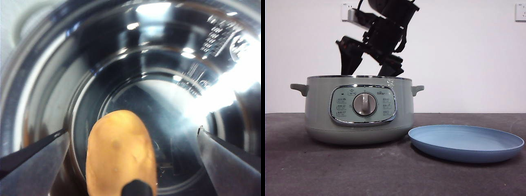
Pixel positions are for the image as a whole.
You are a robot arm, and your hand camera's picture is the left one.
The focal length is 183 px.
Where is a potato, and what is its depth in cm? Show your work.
Location: (120, 153)
Opposite edges: (86, 152), (154, 152)
Size in pixels = 154 - 86 = 68 px
Actual size ≈ 5.5 cm
Distance = focal length × actual size / size in pixels = 183 × 5.5 / 68 = 14.8 cm
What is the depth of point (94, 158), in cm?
14.3
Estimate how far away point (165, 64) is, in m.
0.234
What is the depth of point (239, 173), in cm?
9.0
